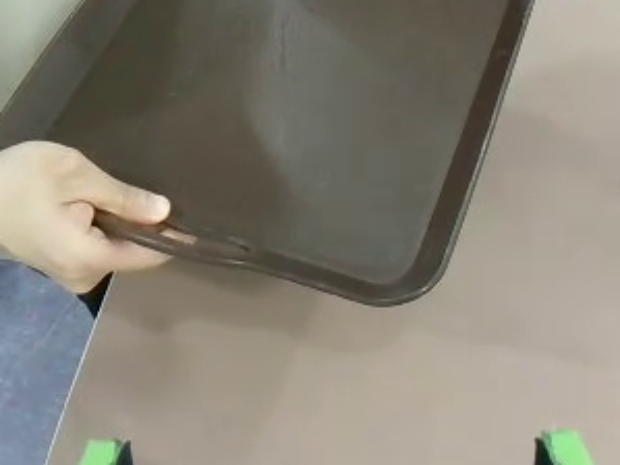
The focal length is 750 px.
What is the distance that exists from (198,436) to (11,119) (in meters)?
0.270

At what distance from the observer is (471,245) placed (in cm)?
60.8

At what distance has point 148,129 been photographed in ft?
1.592

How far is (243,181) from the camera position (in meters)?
0.458

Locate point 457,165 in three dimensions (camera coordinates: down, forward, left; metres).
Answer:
(-0.040, 0.441, -0.088)

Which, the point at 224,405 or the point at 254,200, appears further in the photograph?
the point at 224,405

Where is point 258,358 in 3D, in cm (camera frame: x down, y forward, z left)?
(9.8, 57.7, 4.1)

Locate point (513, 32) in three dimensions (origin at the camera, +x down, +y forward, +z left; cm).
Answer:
(-13.0, 46.1, -13.1)

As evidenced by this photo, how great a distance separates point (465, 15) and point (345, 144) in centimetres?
13.3

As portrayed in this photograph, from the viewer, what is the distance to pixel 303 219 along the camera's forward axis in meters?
0.441

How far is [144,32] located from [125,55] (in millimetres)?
24

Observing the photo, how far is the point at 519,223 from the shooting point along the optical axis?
0.614 m

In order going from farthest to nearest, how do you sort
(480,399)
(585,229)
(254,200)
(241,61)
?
1. (585,229)
2. (480,399)
3. (241,61)
4. (254,200)

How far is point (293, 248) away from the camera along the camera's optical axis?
17.07 inches

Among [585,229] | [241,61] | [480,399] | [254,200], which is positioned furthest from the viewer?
[585,229]

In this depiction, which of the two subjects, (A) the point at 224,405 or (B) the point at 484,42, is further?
(A) the point at 224,405

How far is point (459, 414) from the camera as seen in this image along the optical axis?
1.804ft

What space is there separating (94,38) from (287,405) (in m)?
0.308

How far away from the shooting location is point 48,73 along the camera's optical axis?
0.481 m

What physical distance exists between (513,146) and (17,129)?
1.360 feet

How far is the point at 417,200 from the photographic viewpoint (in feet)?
1.442

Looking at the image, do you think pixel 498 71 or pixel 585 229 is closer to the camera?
pixel 498 71

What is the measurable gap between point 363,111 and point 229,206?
4.16 inches
